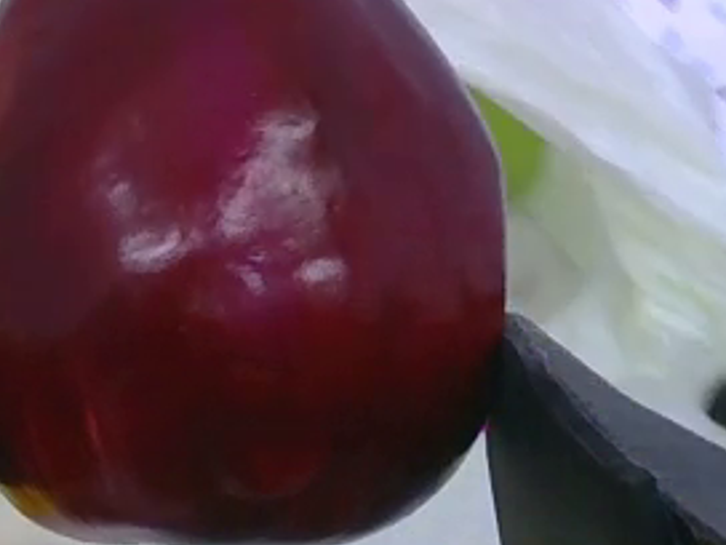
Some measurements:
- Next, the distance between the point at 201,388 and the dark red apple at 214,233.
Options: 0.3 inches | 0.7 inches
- 0.7 inches
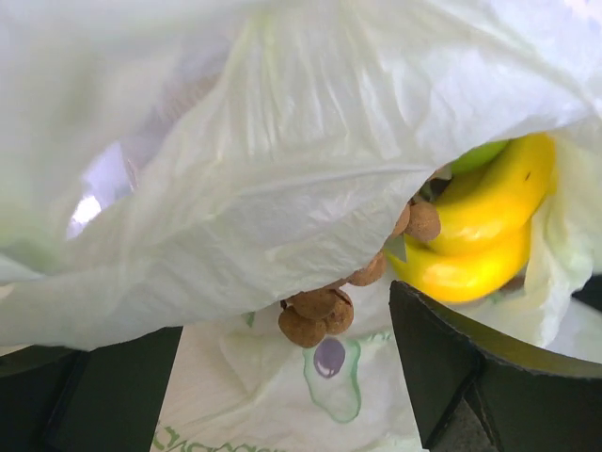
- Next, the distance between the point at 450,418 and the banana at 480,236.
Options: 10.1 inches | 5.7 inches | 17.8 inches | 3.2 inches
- 5.7 inches
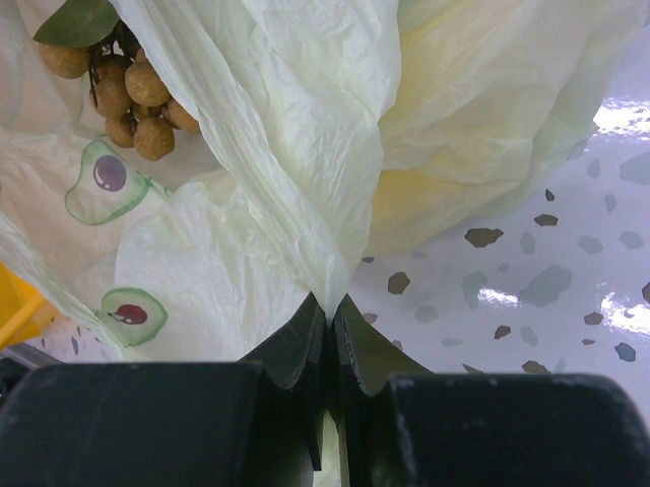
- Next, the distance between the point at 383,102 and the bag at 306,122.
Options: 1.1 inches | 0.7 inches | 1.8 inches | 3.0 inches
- 1.1 inches
